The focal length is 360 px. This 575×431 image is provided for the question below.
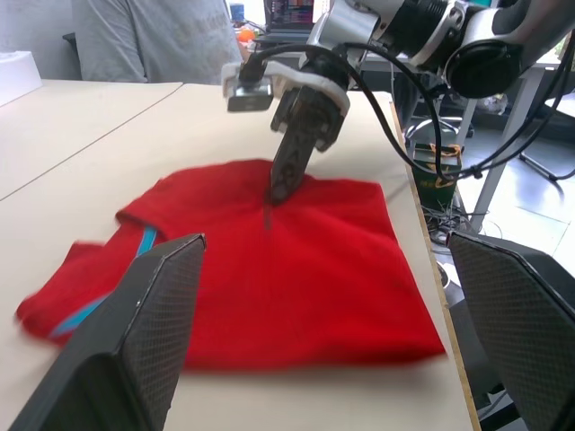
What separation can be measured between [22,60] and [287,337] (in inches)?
30.61

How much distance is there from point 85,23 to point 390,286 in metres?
0.939

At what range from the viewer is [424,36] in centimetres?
31.5

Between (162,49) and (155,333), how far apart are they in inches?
38.01

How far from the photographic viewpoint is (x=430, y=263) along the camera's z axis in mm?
248

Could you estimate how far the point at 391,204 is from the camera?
0.311 m

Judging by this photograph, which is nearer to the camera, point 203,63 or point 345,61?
point 345,61

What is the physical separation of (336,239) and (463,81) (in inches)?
7.72

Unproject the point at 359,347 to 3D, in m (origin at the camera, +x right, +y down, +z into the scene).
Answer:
(0.038, 0.070, 0.185)

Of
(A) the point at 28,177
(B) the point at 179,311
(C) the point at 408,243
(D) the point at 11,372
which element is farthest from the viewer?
(A) the point at 28,177

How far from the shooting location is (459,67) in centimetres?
31.3

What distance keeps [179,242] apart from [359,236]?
194 millimetres

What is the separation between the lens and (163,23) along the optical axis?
0.853m

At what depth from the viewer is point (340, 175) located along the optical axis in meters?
0.353

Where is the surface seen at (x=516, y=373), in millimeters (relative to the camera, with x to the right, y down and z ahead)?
(47, 32, 71)

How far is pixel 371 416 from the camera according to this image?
0.156 m

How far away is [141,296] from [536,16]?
1.198 ft

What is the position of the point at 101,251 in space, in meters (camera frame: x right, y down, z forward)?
(-0.140, 0.028, 0.263)

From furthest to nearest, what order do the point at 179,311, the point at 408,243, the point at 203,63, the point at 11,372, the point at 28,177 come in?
the point at 203,63 > the point at 28,177 > the point at 408,243 > the point at 11,372 > the point at 179,311

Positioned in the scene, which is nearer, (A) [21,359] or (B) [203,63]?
(A) [21,359]

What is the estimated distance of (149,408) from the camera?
0.201ft

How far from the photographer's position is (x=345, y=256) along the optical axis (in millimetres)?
247

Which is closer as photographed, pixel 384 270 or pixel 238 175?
pixel 384 270
